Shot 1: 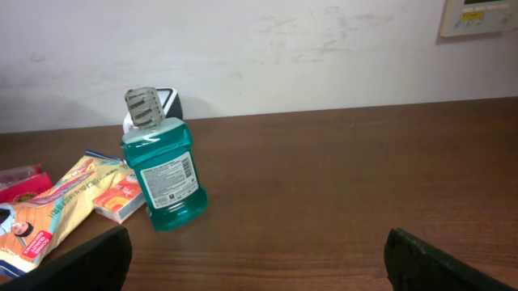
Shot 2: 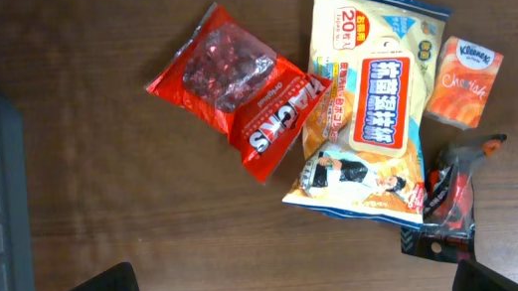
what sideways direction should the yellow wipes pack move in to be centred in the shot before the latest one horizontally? right
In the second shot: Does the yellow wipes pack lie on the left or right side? right
